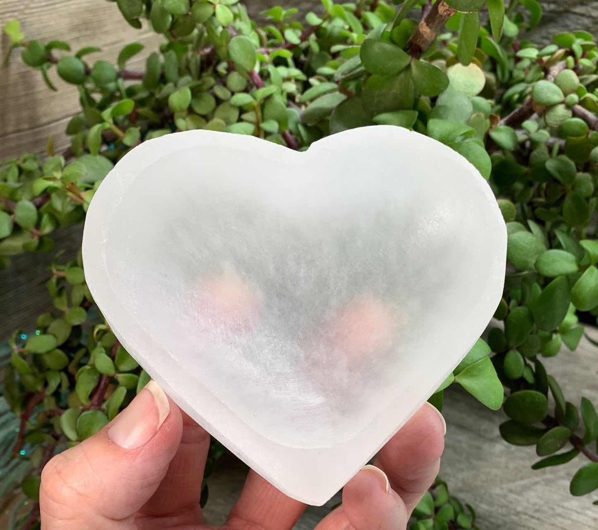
I want to know how far the translucent white stone near column 295, row 287 is from the green leaf near column 482, row 383. (in inches)
2 inches
How far into the scene is the translucent white stone, counting from the camera, in inches?
7 inches
Camera-to-green leaf near column 482, row 383 range, in inches?
7 inches
What's the distance from my viewpoint to the point at column 343, row 182, in inches?
7 inches
In this picture, how far from the camera is the point at column 100, row 451, in inches?
7 inches
How far off is the point at column 100, row 451 from the point at column 293, row 431, in inches?
2 inches
